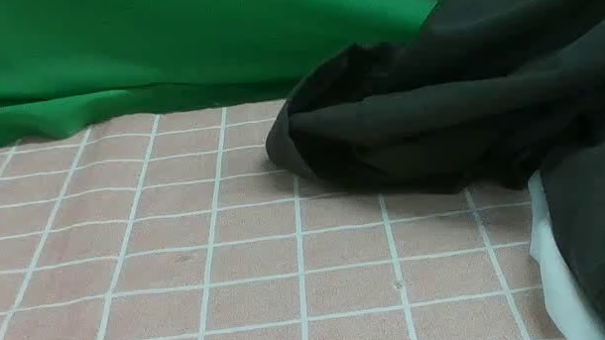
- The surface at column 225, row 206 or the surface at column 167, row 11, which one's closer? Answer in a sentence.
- That's the surface at column 225, row 206.
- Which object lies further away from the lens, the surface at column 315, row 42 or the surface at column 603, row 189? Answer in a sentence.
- The surface at column 315, row 42 is the farther one.
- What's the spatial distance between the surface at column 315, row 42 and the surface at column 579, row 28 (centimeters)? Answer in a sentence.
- They're about 23.4 centimetres apart.
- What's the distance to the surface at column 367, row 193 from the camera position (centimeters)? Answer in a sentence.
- It's about 51.7 centimetres away.
